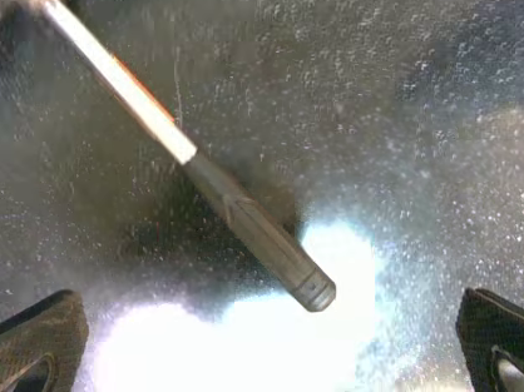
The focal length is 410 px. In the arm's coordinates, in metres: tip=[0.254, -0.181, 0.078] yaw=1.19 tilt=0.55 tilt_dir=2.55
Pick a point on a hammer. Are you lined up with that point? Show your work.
Hammer: pixel (162, 129)
Going straight down, the gripper lands at: (253, 253)
Offset right in the image ≈ -0.039 m
Offset up in the image ≈ 0.049 m
Image right, in the arm's axes = (cos(yaw), sin(yaw)) = (cos(1.19), sin(1.19)) = (0.372, 0.928)
Image up, in the arm's axes = (-sin(yaw), cos(yaw)) = (-0.928, 0.372)
Move = offset right × image right + offset up × image up = -0.039 × (0.372, 0.928) + 0.049 × (-0.928, 0.372) = (-0.060, -0.018) m
New position = tip + move = (0.254, -0.181) + (-0.060, -0.018) = (0.194, -0.199) m
Distance to move = √((-0.060)² + (-0.018)²) = 0.063 m
Lined up (within 0.02 m)? 0.063 ≥ 0.02, so no
